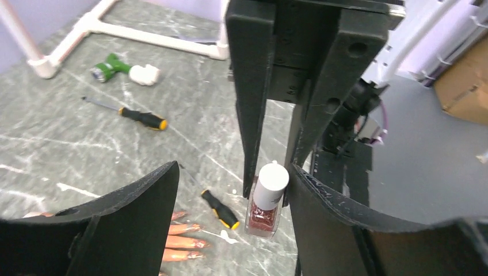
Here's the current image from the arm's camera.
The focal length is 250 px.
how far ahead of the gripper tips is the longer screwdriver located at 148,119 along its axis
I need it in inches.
The longer screwdriver located at 148,119: 10.3 inches.
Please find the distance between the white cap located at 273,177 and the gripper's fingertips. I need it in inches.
About 1.2 inches.
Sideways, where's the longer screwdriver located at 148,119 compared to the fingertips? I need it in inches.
It comes to 7.4 inches to the left.
